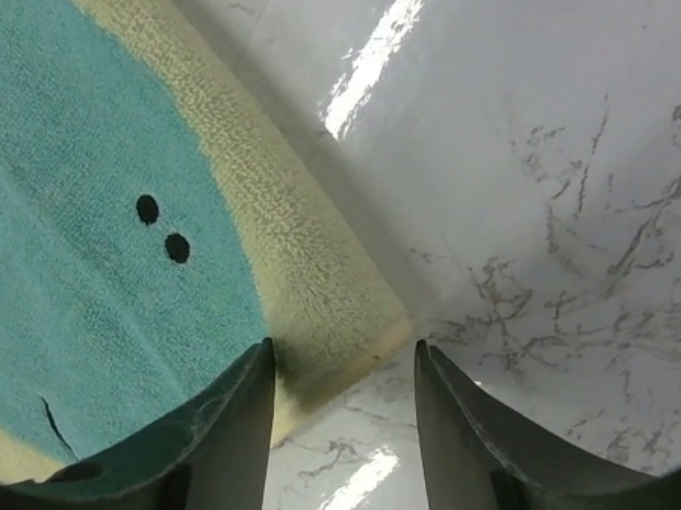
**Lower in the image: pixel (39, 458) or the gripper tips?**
Pixel (39, 458)

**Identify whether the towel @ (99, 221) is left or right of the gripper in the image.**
Left

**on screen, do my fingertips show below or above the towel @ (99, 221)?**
Below

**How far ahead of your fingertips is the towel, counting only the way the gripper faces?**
45 mm

